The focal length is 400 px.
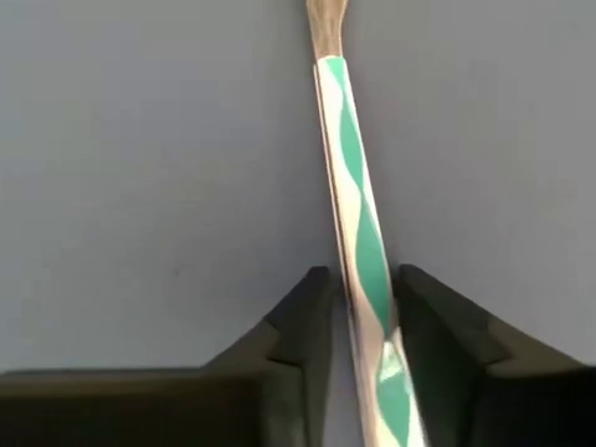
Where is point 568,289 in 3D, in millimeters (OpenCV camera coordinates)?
(76, 19, 109)

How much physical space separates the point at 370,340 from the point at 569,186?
0.068 metres

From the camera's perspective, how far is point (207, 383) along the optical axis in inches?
1.42

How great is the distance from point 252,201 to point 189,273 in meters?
0.024

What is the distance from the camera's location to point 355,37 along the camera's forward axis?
9.6cm

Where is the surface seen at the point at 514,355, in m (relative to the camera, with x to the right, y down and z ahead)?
(0.033, 0.020, 0.060)

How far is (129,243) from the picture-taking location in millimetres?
99

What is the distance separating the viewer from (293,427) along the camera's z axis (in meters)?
0.060

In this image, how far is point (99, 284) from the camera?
3.95 inches

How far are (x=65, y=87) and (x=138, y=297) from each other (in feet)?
0.168

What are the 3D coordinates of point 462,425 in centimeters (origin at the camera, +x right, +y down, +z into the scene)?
(2.8, 3.4, 6.6)

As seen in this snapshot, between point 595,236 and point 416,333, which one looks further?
point 595,236

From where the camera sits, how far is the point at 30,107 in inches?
3.68

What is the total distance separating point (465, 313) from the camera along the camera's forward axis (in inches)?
2.95

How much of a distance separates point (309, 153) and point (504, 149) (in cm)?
5.1

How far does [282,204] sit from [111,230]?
41mm

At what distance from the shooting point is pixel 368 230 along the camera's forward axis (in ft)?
0.318

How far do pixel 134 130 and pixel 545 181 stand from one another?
10.5cm

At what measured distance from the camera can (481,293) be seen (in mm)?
108
